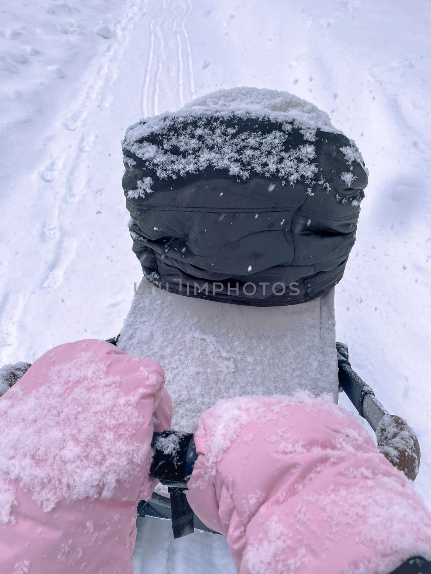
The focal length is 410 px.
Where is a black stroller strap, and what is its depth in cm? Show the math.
Position in the image: (181, 513)
Edge pixels: (176, 488), (184, 535)
Size in pixels = √((184 − 176)² + (535 − 488)²) = 48 px
Physical size ≈ 5.9 cm
Depth = focal length × physical size / size in pixels = 410 × 5.9 / 48 = 50.4 cm
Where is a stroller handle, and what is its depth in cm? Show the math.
Position in the image: (173, 457)
Edge pixels: (173, 430), (173, 487)
Size in pixels = 487 − 430 = 57 px
Physical size ≈ 5.6 cm
Depth = focal length × physical size / size in pixels = 410 × 5.6 / 57 = 40.3 cm
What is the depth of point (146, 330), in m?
0.649
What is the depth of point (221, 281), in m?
0.618
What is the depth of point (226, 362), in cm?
60.2
